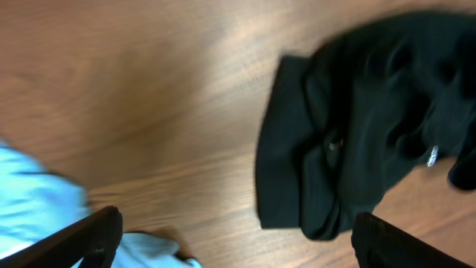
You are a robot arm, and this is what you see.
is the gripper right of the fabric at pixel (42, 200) yes
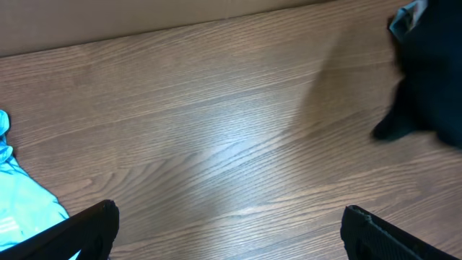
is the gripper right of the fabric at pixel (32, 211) yes
